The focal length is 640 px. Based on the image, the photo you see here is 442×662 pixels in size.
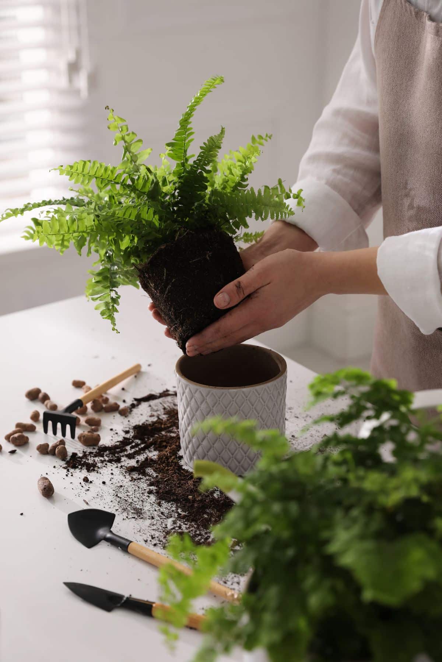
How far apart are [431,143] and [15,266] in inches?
66.5

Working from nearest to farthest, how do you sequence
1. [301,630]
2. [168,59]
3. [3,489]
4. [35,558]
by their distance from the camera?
1. [301,630]
2. [35,558]
3. [3,489]
4. [168,59]

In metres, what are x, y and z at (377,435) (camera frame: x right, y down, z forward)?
(0.11, 0.07, 0.45)

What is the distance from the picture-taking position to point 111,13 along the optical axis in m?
2.20

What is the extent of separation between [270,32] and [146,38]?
1.82 ft

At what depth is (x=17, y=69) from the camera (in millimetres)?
2131

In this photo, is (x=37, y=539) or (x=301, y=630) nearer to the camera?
(x=301, y=630)

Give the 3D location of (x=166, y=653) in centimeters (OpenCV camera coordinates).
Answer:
(-5, 32, 62)

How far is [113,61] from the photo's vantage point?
2.27 meters

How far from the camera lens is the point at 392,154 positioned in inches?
43.2

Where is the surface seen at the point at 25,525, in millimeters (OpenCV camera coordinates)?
(-248, 247, 809)

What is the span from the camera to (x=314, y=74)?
2752mm

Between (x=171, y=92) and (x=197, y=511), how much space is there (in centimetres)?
195

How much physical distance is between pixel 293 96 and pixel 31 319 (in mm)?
1752

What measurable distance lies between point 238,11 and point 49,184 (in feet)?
3.25

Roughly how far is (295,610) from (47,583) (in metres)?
0.45

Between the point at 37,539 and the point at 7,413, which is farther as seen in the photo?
the point at 7,413

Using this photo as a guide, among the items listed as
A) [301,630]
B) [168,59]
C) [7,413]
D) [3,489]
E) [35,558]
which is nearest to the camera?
[301,630]

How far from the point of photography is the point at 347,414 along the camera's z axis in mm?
476

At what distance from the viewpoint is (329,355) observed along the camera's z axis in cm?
306

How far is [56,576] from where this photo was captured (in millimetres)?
722

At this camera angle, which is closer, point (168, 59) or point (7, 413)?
point (7, 413)

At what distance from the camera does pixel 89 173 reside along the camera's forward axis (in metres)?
0.86
